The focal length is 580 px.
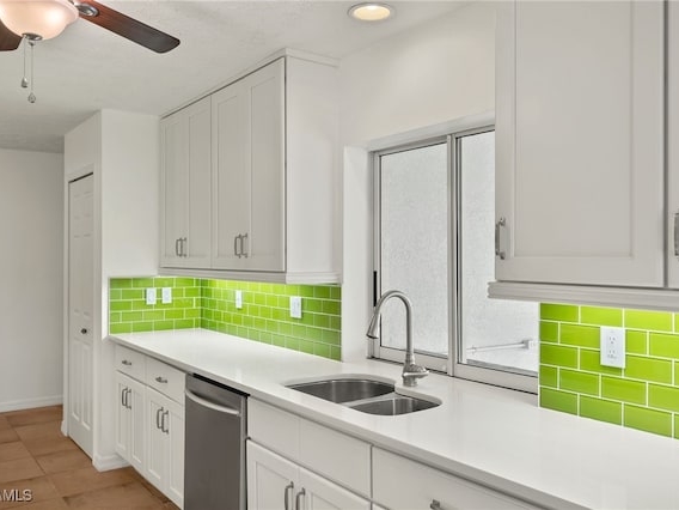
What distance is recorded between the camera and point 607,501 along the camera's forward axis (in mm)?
1284

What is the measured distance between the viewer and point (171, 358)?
121 inches

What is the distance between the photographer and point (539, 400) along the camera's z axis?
2.10 meters

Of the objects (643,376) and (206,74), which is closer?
(643,376)

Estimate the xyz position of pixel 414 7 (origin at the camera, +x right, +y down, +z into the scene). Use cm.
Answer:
(30, -98, 232)

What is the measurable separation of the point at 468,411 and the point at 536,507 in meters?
0.64

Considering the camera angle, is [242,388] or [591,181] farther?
[242,388]

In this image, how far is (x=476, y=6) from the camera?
2249 millimetres

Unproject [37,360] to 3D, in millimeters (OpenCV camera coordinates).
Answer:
(-2852, 999, 5485)

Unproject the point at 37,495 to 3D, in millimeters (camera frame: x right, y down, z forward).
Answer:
(-1823, 1447, 3505)

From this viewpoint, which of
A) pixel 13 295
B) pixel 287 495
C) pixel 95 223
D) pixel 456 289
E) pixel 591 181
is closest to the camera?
pixel 591 181

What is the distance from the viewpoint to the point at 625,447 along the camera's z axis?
1.66 meters

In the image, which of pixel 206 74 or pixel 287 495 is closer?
pixel 287 495

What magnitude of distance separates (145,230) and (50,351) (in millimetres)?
2332

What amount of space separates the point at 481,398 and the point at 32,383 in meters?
4.78

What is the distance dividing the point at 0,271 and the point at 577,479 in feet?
17.7

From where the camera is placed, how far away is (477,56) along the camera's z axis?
2.24 meters

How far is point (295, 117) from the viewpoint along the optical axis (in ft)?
9.38

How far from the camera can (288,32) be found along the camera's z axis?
2589 millimetres

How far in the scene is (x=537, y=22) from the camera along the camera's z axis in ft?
5.54

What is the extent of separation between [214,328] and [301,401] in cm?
221

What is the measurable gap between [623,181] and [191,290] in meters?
3.43

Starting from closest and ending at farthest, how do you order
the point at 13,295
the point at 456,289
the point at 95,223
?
1. the point at 456,289
2. the point at 95,223
3. the point at 13,295
